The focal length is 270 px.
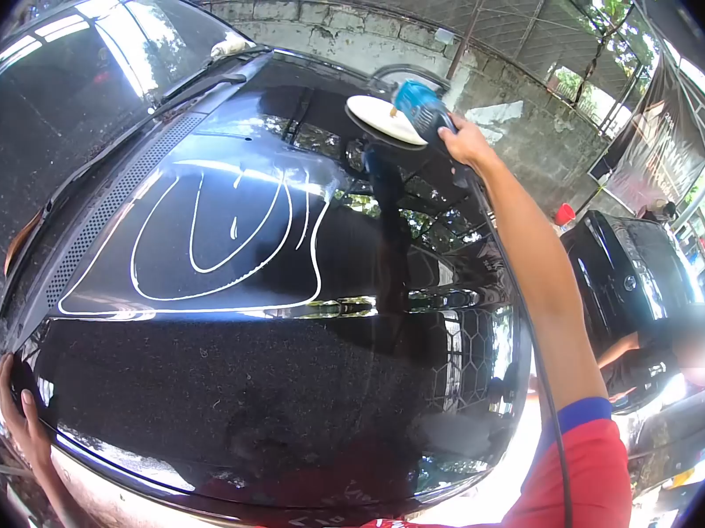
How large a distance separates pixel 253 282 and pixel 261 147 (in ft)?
0.86

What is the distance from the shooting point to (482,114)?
2.00 m

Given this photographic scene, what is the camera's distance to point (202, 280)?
278 millimetres

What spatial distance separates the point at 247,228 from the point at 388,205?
35.1 cm

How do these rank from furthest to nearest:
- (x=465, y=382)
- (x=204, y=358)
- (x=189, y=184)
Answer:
(x=465, y=382) > (x=189, y=184) > (x=204, y=358)

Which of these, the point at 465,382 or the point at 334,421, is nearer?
the point at 334,421

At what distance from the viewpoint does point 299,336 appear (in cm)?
28.1

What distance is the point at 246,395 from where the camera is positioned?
0.23 meters

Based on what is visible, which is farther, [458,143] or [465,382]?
[465,382]

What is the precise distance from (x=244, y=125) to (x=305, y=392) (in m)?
0.48

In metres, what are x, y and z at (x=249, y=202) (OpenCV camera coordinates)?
(-0.145, -0.087, 0.354)

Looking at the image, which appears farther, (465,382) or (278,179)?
(465,382)

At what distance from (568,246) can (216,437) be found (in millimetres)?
2096

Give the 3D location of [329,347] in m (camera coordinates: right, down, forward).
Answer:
(-0.025, 0.091, 0.287)

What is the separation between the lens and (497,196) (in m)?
0.31

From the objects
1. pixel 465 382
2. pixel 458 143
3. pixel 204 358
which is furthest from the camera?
pixel 465 382

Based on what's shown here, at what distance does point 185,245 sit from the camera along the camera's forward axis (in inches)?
11.35

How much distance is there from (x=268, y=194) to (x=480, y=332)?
0.79 m

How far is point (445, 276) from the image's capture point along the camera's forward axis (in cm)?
151.4

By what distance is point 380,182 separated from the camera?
2.048 feet

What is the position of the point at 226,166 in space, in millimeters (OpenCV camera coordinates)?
(-198, -153, 372)

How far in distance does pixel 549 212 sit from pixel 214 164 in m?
3.62

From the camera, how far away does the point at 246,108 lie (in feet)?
1.58
